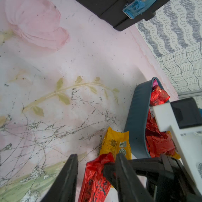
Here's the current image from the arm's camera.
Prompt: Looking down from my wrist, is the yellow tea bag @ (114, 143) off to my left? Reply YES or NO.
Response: NO

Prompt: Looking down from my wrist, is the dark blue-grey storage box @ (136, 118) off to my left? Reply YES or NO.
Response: NO

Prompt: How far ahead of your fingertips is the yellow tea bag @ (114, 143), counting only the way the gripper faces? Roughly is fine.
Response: 12 centimetres

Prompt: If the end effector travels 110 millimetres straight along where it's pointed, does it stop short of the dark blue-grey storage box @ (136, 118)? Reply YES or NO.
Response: YES

